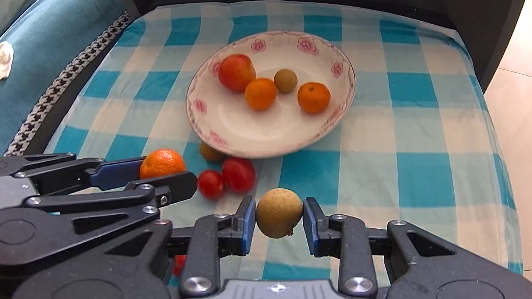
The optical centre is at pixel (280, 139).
What is the 3D position of the mandarin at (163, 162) relative to the camera, given as x, y, z in inches with axes x right, y up, z forward? Answer: (-2.9, -0.6, 6.6)
